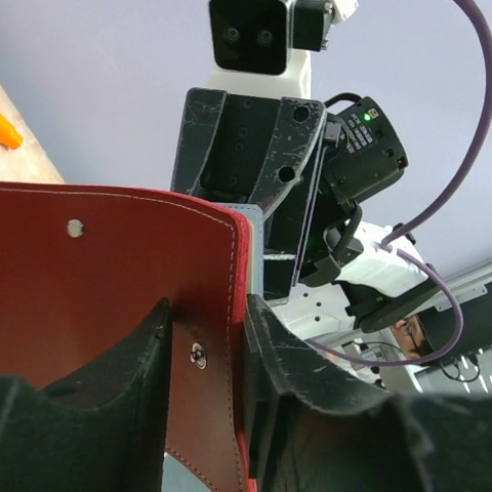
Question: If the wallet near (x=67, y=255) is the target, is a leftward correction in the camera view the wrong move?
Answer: no

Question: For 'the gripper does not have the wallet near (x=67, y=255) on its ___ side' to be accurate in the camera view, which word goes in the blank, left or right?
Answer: right

